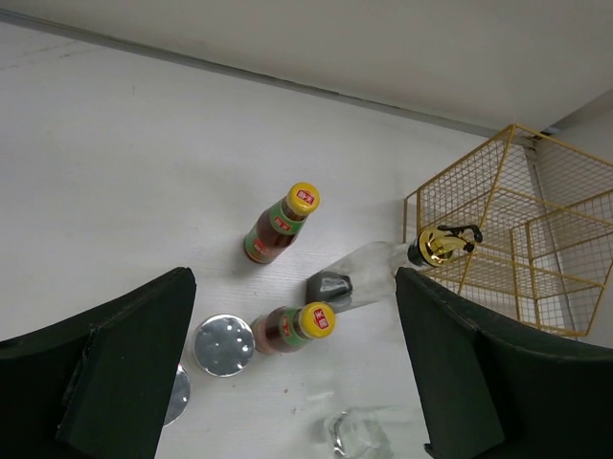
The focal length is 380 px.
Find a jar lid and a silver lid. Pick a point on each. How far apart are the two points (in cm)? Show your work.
Jar lid: pixel (303, 196), depth ≈ 37.9 cm
Silver lid: pixel (224, 343), depth ≈ 34.8 cm
Offset across the image ≈ 15.8 cm
Depth offset = 37.9 - 34.8 = 3.1 cm
Distance = √(offset across the image² + depth offset²) = √(15.8² + 3.1²) = 16.1 cm
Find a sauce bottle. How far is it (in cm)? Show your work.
Location: (273, 233)
Edge pixels: (265, 210), (297, 233)
Size in pixels = √((297 - 265)² + (233 - 210)²) = 39 px
Physical size ≈ 4.8 cm
Depth = focal length × physical size / size in pixels = 380 × 4.8 / 39 = 46.8 cm
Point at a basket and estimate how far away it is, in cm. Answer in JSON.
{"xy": [520, 268], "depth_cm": 72.3}
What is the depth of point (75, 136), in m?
0.501
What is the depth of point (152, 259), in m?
0.488
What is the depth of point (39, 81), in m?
0.506
